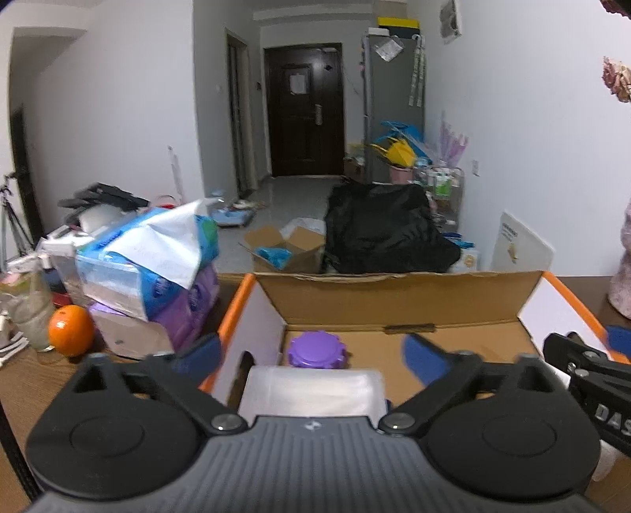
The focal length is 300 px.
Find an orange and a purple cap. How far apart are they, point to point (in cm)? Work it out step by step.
Orange: at (70, 330), depth: about 23.9 cm
Purple cap: at (316, 349), depth: about 25.7 cm
Difference in the image plane: about 27.5 cm
Depth difference = 25.7 - 23.9 = 1.8 cm
Straight-line distance = sqrt(difference in the image plane^2 + depth difference^2) = sqrt(27.5^2 + 1.8^2) = 27.6 cm
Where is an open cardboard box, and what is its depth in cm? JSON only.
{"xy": [398, 304], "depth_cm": 28.7}
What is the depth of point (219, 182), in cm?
277.9
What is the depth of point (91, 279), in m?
0.226
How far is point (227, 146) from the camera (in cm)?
289.7
